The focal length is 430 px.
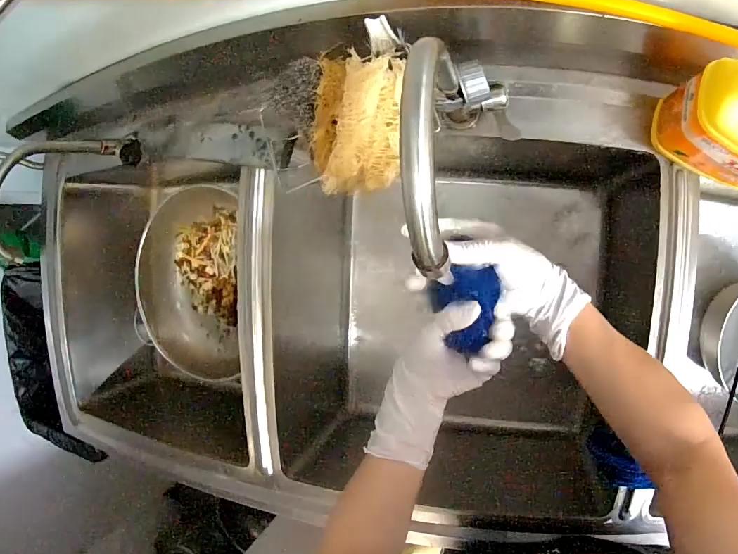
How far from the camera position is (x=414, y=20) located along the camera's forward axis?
396 millimetres

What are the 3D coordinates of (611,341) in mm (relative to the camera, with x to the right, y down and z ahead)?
(208, 54, 328)

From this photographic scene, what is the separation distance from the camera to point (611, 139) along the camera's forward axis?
0.395 m

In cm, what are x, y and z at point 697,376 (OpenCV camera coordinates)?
(59.3, 17.4, 60.3)

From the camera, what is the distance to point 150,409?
77.4 centimetres

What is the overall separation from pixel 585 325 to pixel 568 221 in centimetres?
38.2

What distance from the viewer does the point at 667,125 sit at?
328 mm

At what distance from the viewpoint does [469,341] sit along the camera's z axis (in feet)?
1.196

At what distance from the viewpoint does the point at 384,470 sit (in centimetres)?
36.7

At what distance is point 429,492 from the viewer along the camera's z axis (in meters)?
0.522

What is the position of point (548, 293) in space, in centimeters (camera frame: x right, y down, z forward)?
(16.5, 1.4, 37.5)

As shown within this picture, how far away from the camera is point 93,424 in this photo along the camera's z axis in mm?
757

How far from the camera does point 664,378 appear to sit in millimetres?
290
